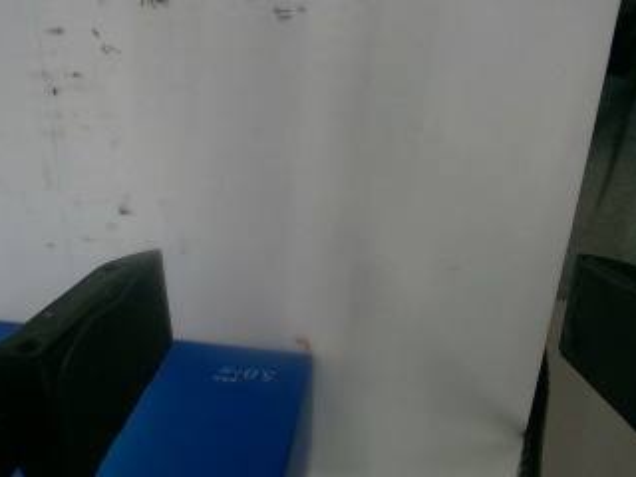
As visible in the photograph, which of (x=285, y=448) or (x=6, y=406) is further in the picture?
(x=285, y=448)

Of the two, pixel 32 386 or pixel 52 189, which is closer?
pixel 32 386

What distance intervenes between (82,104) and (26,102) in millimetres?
34

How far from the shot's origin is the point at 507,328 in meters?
0.253

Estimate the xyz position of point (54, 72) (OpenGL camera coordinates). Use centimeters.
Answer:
(-14.7, 9.3, -24.0)

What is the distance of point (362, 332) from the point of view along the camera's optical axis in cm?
26.4

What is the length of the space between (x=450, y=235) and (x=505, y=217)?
0.031 meters

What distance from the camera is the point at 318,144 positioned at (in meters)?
0.235

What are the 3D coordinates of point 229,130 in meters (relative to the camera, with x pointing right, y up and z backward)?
(-0.049, 0.060, -0.238)

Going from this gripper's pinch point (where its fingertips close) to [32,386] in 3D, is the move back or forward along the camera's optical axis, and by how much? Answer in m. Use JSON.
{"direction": "back", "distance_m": 0.053}

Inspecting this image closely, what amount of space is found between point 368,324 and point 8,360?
0.716ft

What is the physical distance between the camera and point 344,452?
0.291 metres

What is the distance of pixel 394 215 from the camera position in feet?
0.791

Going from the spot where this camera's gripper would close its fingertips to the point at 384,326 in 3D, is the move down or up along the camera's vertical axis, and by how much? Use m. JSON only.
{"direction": "down", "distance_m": 0.046}

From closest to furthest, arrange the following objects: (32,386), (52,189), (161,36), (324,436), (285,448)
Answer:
(32,386), (285,448), (161,36), (52,189), (324,436)

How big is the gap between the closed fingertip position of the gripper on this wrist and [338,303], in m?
0.150

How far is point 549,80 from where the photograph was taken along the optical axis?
0.700 feet

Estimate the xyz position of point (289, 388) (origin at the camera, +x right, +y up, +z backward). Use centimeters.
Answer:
(-1.6, -8.3, -24.0)

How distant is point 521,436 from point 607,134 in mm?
241

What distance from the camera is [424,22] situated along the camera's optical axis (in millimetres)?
212

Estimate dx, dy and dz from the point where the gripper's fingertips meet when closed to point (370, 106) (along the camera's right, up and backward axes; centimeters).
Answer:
(1.7, 7.7, -11.3)

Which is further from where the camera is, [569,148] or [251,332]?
[251,332]

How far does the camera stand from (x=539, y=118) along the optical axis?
0.219 meters

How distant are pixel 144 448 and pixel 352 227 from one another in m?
0.151

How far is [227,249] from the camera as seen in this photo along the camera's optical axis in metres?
0.258

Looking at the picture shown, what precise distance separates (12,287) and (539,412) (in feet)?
1.150

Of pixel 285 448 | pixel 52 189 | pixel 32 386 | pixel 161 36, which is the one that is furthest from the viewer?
pixel 52 189
